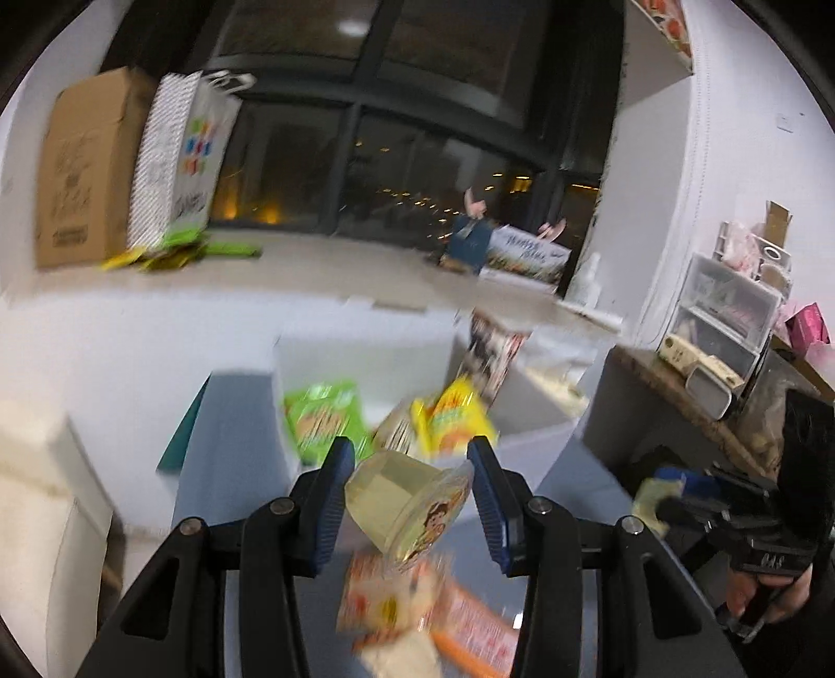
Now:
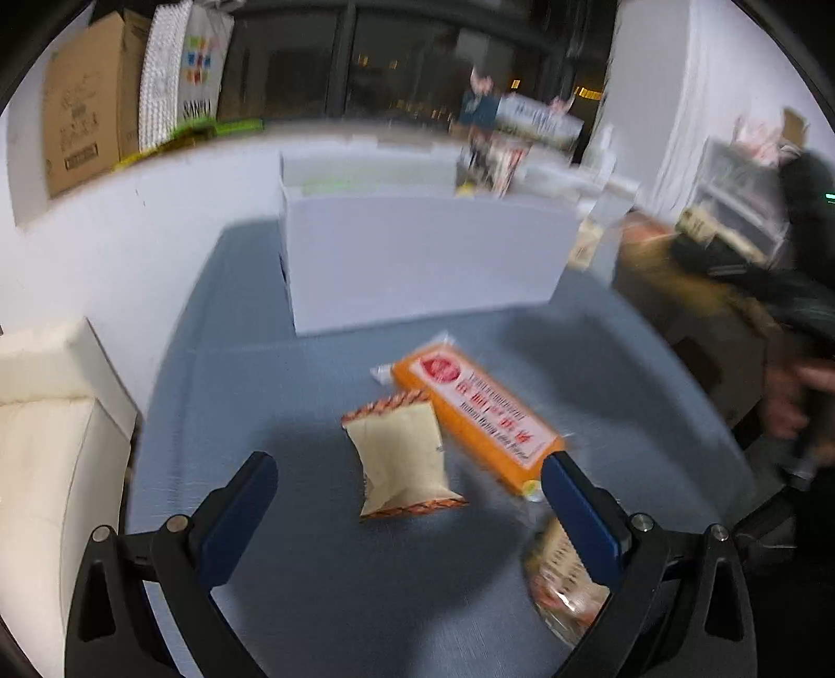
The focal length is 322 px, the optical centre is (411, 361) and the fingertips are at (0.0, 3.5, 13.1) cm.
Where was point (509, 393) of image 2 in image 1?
[493, 614]
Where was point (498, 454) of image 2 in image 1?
[482, 670]
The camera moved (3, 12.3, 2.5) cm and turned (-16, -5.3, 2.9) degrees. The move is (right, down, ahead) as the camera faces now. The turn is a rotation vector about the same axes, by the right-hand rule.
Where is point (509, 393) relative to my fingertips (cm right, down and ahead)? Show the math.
In image 1: (493, 614)
Lens distortion: too large to triangulate
Depth by eye ~ 22.0 cm
Right of the camera ~ 6.9 cm
Down from the camera ~ 2.3 cm
Offset = (right, down, depth) - fingertips = (6.9, 2.3, 22.0) - (0.0, 3.5, 13.1) = (6.9, -1.2, 8.9) cm
Between the fingers? no
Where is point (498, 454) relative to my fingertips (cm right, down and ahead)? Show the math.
In image 1: (482, 670)
Lens distortion: too large to triangulate
Depth by eye ~ 18.3 cm
Right of the camera ~ 5.2 cm
Down from the camera ~ 5.6 cm
Offset = (right, down, depth) - fingertips = (5.2, 5.6, 18.3) - (0.0, 3.5, 13.1) = (5.2, 2.1, 5.2) cm
Between the fingers? no
